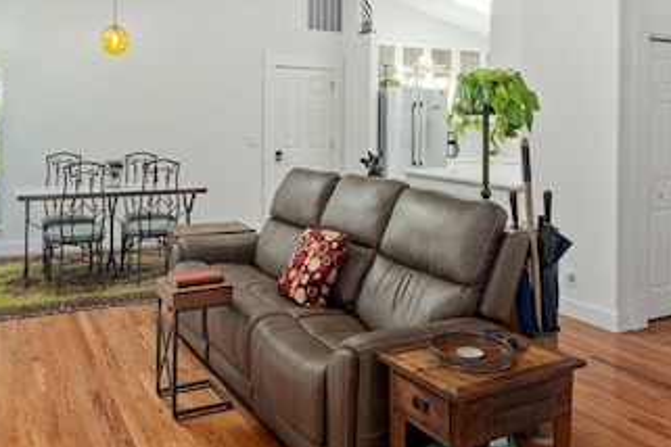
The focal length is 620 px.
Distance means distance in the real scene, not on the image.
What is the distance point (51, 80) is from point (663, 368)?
5884mm

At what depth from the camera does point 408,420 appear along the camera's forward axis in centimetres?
212

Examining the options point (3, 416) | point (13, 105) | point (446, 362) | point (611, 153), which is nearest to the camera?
point (446, 362)

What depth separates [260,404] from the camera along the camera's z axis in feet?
9.23

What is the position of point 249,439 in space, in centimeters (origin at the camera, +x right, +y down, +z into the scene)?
(-39, 95, 282)

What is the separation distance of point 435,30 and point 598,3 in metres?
3.98

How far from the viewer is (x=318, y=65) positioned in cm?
778

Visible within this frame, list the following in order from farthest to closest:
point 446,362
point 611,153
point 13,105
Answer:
point 13,105 → point 611,153 → point 446,362

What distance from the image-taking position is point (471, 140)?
7050 mm

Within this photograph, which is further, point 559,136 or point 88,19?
point 88,19

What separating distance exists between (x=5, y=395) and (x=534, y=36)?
14.1ft

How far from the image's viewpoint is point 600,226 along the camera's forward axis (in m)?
4.51

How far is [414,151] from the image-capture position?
299 inches

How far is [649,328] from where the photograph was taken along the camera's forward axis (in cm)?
459

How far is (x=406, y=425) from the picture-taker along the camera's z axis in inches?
87.2

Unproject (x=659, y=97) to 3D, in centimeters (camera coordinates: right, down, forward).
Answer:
(226, -91, 459)

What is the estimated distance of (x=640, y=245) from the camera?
4580 millimetres

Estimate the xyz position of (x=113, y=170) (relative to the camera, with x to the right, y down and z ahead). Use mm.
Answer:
(-2125, -514, 5757)

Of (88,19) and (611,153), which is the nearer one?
(611,153)

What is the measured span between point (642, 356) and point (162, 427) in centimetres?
289

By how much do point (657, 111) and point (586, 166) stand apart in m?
0.64

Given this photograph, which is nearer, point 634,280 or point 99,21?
point 634,280

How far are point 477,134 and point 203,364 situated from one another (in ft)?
13.7
